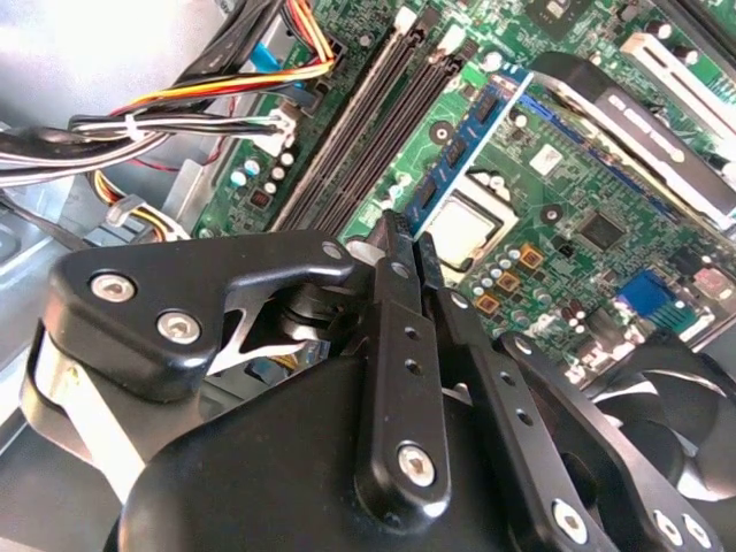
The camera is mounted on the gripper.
(1) Measure how far the point at [154, 345] and the point at [68, 269] are from each other. Measure in inches.
Solution: 0.8 in
(2) For the black fan located at [679, 403] and the point at [154, 345], how much farther from the camera is the first (inches)?
Solution: 5.2 in
(3) whats closer to the camera the point at [268, 466] or the CPU socket located at [466, 224]
Solution: the point at [268, 466]
